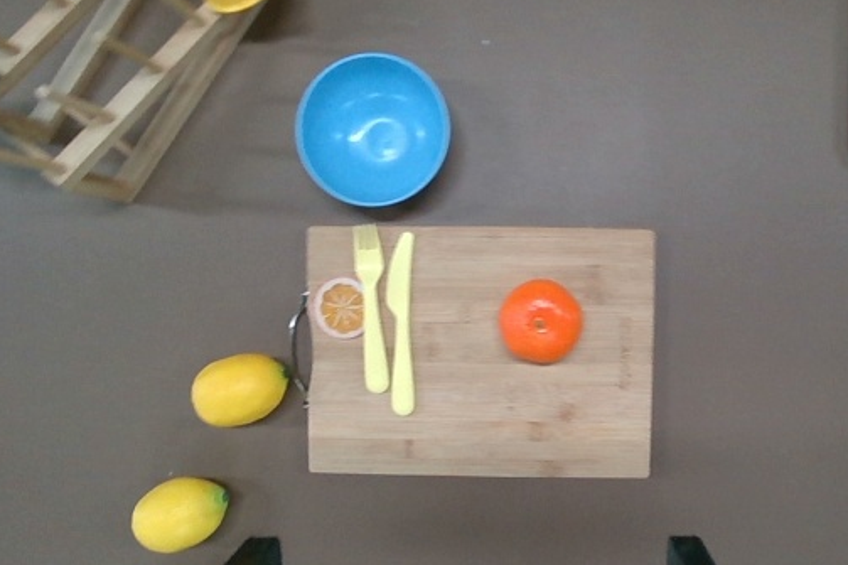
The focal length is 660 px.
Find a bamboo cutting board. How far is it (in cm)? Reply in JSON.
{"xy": [479, 414], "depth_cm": 62.3}
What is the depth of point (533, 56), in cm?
62.3
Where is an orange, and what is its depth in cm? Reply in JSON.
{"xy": [542, 321], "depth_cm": 56.6}
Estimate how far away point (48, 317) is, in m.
0.640
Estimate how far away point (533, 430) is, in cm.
62.3
